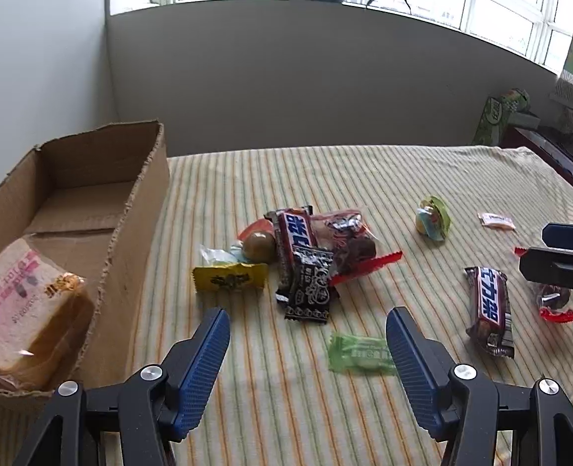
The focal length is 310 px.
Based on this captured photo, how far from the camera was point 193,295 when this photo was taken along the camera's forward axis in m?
0.199

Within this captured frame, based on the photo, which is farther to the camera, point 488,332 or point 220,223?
point 220,223

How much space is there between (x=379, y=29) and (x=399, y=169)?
1.723 feet

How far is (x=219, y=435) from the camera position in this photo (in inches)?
5.15

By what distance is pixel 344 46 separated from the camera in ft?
2.093

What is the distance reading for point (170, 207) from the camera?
0.266 m

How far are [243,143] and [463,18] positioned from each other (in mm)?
1548

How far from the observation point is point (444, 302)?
0.652 feet

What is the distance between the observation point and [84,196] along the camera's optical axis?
0.883ft

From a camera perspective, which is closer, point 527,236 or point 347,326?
point 347,326

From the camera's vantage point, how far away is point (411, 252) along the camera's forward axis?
239 millimetres

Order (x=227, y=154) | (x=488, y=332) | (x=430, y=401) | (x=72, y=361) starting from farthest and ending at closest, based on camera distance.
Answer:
(x=227, y=154) → (x=488, y=332) → (x=72, y=361) → (x=430, y=401)

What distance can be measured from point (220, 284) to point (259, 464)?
0.114 metres

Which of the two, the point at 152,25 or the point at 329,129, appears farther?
the point at 329,129

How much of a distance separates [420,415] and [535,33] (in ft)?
7.974

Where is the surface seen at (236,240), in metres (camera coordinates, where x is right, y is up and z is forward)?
(-0.039, -0.006, 0.239)

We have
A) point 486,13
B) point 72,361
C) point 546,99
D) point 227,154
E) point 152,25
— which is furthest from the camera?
point 486,13

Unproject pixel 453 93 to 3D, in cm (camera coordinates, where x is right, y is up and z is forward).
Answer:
(50.1, 43.0, 76.1)

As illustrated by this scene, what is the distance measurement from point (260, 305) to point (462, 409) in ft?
0.497

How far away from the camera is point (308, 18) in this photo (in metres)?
0.580

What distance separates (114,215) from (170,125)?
1.730 ft

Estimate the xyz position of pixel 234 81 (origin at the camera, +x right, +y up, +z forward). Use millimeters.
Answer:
(-129, 357, 655)

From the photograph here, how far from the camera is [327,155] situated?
343 mm
